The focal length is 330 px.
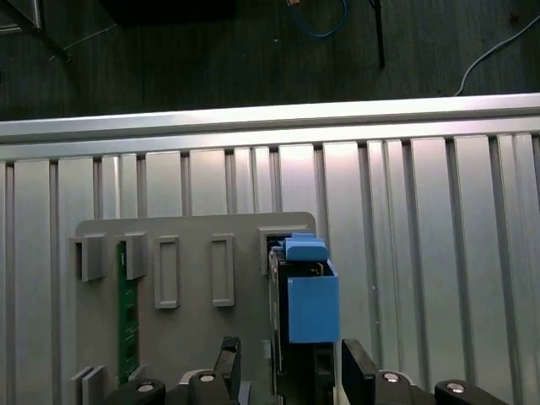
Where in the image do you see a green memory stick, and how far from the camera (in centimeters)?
(127, 313), 26.3 centimeters

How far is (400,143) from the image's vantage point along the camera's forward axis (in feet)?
0.981

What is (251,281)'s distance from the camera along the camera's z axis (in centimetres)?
28.0

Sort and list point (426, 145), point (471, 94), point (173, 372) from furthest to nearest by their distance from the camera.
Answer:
1. point (471, 94)
2. point (426, 145)
3. point (173, 372)

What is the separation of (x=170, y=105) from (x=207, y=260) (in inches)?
38.77

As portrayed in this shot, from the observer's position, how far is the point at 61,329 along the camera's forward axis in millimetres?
287

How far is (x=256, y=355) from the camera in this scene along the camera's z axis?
27.8cm

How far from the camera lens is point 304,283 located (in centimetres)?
13.3

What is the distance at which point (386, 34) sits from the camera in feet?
3.820

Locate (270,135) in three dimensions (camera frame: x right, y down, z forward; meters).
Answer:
(0.000, -0.063, 0.297)

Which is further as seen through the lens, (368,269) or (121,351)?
(368,269)

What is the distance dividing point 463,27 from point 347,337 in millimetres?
1315

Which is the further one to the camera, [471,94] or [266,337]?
[471,94]

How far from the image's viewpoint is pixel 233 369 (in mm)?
117

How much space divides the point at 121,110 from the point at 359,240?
108.9 centimetres

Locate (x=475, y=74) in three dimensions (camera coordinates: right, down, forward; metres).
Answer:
(0.718, -0.463, 1.156)

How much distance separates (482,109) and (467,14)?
1.176 meters

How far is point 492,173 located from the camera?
300 millimetres

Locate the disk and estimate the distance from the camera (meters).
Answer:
(311, 306), 0.132 meters
